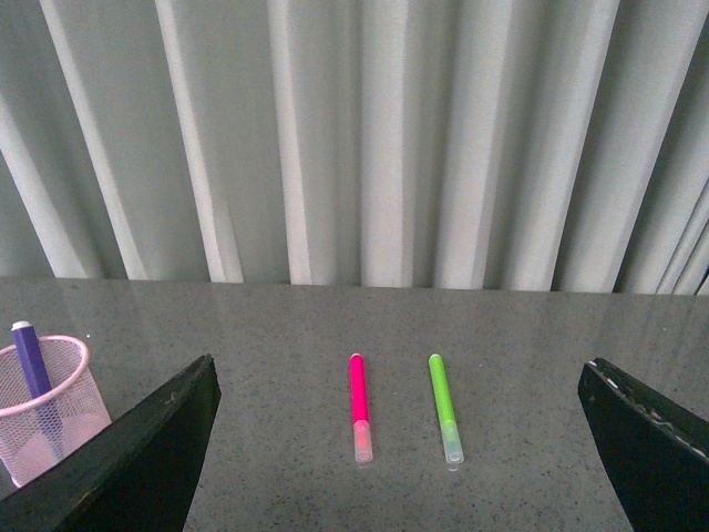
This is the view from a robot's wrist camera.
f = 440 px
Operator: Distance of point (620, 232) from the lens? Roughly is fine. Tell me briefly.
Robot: The depth of point (620, 232) is 59 cm.
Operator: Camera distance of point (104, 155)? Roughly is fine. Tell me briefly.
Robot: The range from the camera to point (104, 155) is 56 cm.
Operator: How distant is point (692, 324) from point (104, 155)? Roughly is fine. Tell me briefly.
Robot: A string stretched from point (104, 155) to point (692, 324) would measure 79 cm.
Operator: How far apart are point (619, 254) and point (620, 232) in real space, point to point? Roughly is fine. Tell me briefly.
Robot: Straight-line distance, point (619, 254) to point (620, 232): 4 cm.
